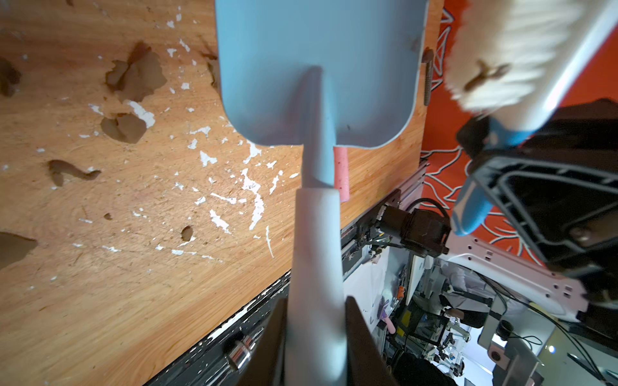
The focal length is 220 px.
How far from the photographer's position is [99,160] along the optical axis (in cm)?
14.9

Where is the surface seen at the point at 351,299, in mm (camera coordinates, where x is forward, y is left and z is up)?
(76, -13, -37)

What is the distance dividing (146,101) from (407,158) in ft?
1.828

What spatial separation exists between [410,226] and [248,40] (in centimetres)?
46.5

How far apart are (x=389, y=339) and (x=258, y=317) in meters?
0.279

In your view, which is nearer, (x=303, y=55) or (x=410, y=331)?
(x=303, y=55)

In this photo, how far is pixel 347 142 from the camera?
0.372ft

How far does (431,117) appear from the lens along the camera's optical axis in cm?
66.3

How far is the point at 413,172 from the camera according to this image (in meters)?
0.634

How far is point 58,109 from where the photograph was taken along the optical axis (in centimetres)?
13.0

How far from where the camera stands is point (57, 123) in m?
0.131

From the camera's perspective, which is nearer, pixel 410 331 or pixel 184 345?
pixel 184 345

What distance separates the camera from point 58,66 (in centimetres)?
12.6

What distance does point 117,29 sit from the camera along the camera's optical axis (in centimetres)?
14.0

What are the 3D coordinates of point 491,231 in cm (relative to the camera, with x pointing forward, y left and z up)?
(65.8, -54.4, -12.8)

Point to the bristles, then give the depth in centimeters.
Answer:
(521, 43), 6.3 centimeters

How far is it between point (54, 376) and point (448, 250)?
0.531 m

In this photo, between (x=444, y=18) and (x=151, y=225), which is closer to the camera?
(x=151, y=225)
